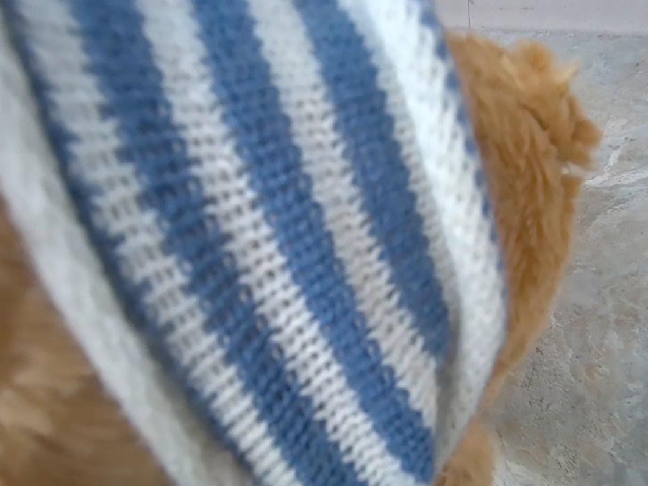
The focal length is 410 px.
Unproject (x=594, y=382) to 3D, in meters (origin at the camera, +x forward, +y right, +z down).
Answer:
(0.229, 0.171, 0.082)

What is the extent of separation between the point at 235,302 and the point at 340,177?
22 mm

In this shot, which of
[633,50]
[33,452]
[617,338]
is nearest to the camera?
[33,452]

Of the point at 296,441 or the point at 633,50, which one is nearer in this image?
the point at 296,441

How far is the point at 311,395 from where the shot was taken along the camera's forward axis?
2.30 inches

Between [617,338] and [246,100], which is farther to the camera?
[617,338]

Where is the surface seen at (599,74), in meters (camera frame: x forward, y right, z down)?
(0.404, 0.275, -0.156)

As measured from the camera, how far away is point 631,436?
7.99 inches

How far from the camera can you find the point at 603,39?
0.435 meters

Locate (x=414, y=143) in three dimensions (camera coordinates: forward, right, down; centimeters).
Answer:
(6.3, 1.4, -1.3)

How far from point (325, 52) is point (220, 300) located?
0.115 ft

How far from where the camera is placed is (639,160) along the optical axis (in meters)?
0.323

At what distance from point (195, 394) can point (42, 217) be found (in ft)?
0.083

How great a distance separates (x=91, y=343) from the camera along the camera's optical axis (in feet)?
0.171

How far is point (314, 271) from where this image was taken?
0.058 meters

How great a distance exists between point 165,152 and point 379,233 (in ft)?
0.095

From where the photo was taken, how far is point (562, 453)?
211mm

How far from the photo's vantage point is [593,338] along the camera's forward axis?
246 mm

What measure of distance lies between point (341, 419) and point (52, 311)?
38 mm

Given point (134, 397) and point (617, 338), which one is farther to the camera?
point (617, 338)

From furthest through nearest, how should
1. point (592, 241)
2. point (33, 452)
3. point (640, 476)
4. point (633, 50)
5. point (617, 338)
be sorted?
point (633, 50) > point (592, 241) > point (617, 338) > point (640, 476) > point (33, 452)

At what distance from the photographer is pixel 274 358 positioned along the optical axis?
0.057 m

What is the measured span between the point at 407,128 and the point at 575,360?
25.0cm
